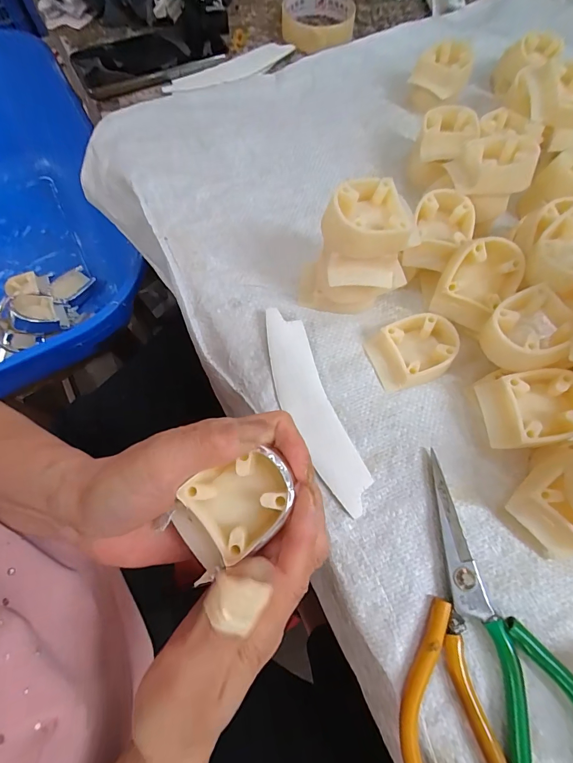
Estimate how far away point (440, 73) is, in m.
0.37
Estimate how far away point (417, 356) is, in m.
0.26
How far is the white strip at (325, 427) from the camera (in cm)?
26.4
